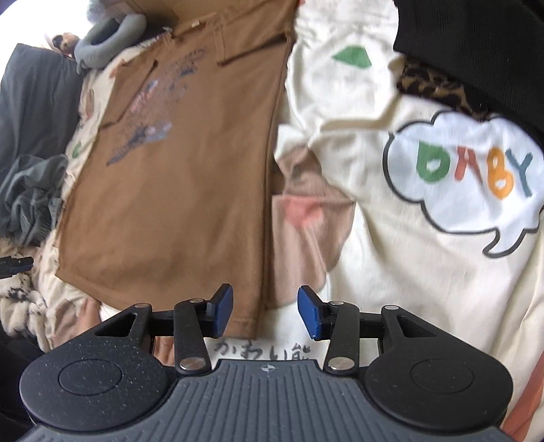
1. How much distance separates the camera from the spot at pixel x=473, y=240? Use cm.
13.9 centimeters from the camera.
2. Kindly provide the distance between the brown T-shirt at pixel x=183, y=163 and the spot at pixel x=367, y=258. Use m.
Roughly 0.241 meters in a straight line.
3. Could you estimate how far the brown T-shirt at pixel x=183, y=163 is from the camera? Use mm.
The camera is 297 millimeters from the brown T-shirt at pixel x=183, y=163.
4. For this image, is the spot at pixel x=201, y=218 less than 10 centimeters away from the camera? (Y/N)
N
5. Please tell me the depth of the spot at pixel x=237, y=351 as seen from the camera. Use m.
0.208 meters.
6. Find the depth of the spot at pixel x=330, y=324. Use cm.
Close to 8.8 centimeters.
